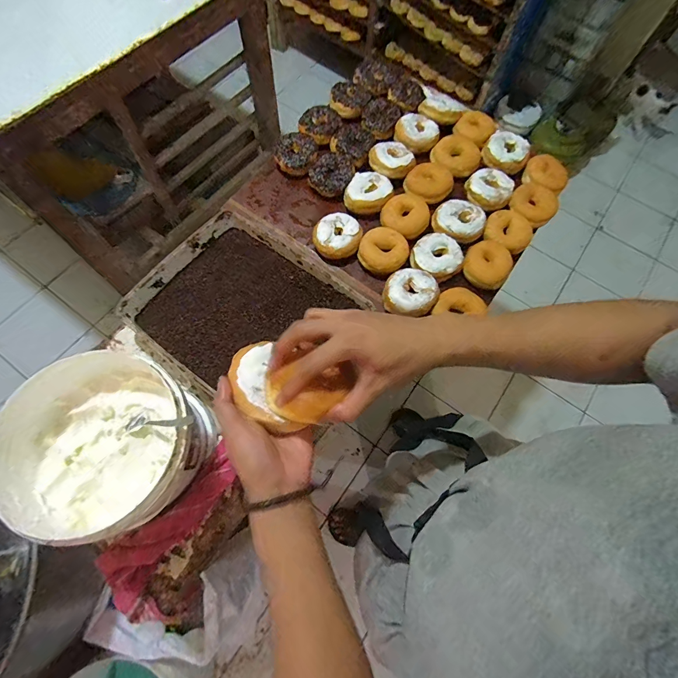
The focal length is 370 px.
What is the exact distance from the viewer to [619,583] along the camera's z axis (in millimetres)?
189

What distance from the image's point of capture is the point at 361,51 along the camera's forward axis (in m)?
2.038

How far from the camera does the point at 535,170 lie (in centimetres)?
83.0

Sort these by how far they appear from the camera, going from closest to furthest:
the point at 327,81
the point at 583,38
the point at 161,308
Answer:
the point at 161,308, the point at 583,38, the point at 327,81

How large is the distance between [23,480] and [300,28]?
8.848ft

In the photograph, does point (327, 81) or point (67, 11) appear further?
point (327, 81)

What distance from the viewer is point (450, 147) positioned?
33.25 inches

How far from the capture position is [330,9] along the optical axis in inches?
78.05

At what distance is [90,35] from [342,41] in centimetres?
126.8

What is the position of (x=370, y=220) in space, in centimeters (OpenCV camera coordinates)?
(7.1, -26.4, 81.4)

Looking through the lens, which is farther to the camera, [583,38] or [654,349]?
[583,38]

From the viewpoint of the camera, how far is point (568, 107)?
1986 mm

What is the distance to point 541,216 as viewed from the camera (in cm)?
77.7

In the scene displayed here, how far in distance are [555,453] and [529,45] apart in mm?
2135

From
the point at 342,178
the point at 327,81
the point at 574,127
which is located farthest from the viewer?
the point at 327,81

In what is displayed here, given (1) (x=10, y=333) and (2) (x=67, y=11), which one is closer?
(2) (x=67, y=11)

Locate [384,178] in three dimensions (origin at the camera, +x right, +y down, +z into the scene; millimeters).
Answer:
(97, -344, 783)

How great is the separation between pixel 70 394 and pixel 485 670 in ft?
1.881

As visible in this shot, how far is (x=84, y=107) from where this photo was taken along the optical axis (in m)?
1.110

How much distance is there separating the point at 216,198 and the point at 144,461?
142.0cm

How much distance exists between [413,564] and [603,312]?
0.300 metres

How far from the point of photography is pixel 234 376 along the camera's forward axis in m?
0.369

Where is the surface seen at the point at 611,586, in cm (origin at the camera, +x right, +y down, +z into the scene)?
(14.3, 13.0, 19.2)
